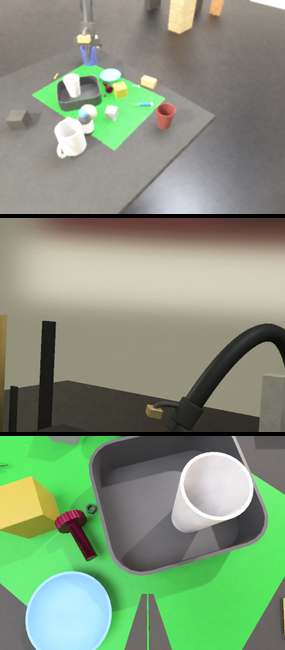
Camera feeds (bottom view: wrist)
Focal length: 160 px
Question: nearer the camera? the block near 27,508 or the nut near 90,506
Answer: block

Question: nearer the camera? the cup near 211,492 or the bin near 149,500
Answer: cup

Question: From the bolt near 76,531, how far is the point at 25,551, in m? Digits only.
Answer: 0.086

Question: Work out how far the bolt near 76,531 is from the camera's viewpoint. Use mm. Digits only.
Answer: 199

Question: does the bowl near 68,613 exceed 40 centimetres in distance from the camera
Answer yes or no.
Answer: No

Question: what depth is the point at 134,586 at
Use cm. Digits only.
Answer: 21.4

